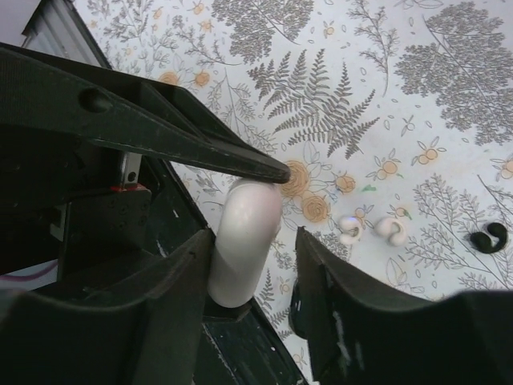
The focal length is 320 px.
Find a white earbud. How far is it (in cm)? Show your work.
Location: (389, 228)
Endpoints: (380, 221), (405, 241)
Size in the image = √((405 − 380)² + (241 − 221)²) = 32 px
Actual size ≈ 2.8 cm
Depth = focal length × actual size / size in the image = 320 × 2.8 / 32 = 28.0 cm
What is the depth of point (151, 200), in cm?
42.0
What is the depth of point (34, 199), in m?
0.128
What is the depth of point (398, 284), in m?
0.290
